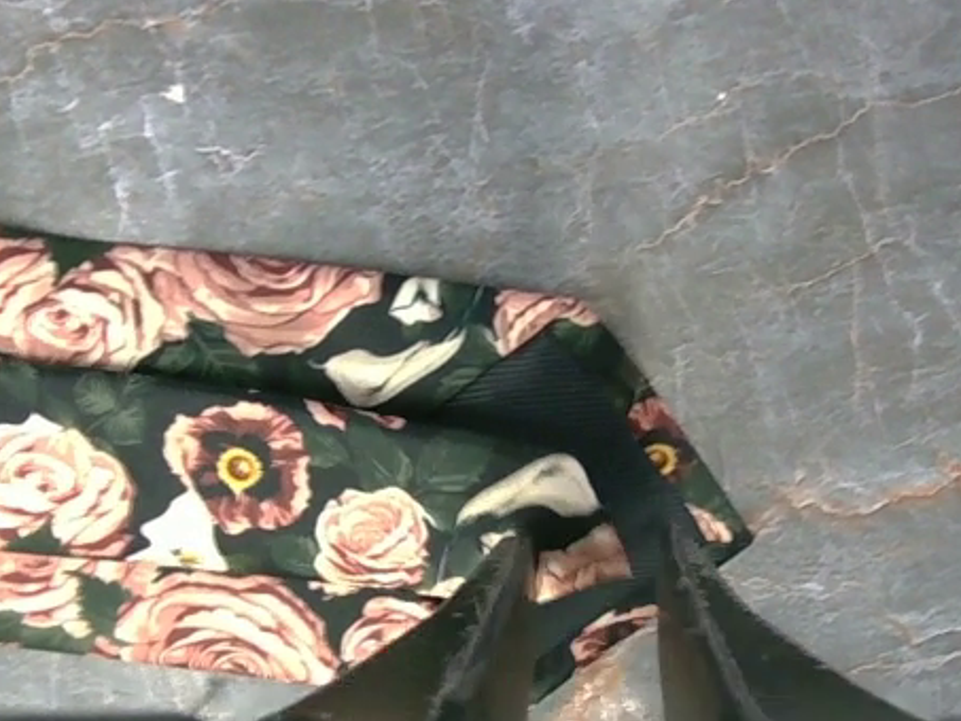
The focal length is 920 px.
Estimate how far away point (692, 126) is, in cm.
16.1
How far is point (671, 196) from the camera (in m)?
0.163
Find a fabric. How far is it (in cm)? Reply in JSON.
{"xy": [94, 448], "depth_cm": 14.8}
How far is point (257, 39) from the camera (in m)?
0.150
